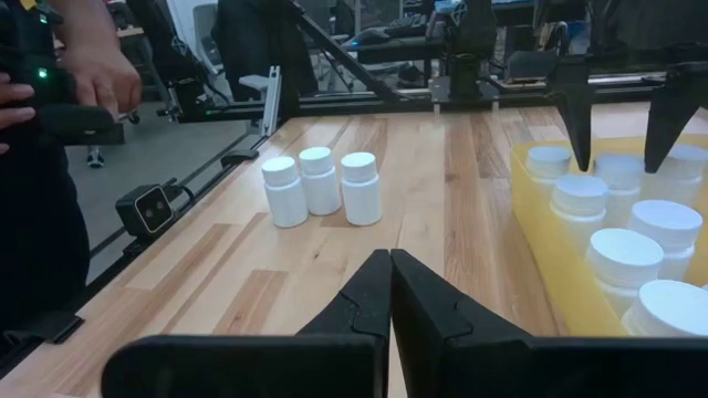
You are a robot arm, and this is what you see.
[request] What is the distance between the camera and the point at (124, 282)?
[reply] 0.345 m
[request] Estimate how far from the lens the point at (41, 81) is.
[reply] 0.307 m
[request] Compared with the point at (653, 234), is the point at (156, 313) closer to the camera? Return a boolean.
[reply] false
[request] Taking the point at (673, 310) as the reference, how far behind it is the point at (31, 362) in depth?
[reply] 0.104 m
